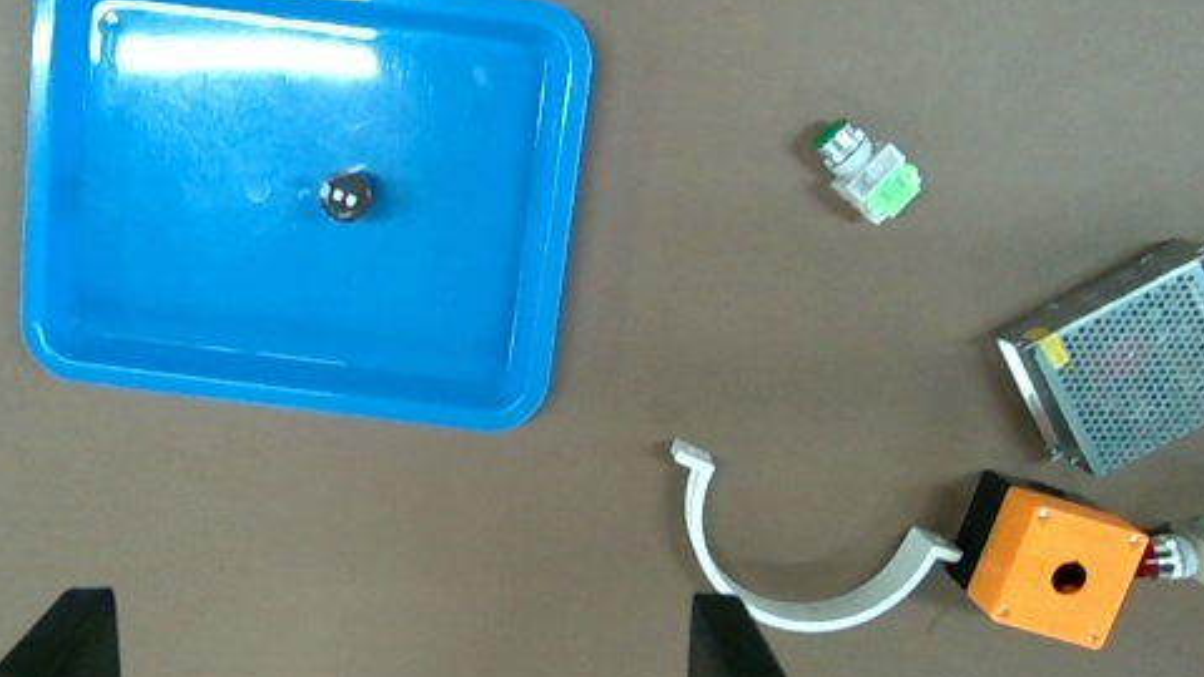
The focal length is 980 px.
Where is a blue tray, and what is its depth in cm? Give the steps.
Position in the image: (56, 174)
Edge pixels: (26, 160), (572, 222)
Span in the image = √((572 - 26)² + (222 - 160)²) = 550 px
Actual span ≈ 33.5 cm
Distance = focal length × actual span / span in the image = 980 × 33.5 / 550 = 59.7 cm
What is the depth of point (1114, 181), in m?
0.601
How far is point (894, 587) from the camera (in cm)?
62.5
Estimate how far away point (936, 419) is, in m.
0.630
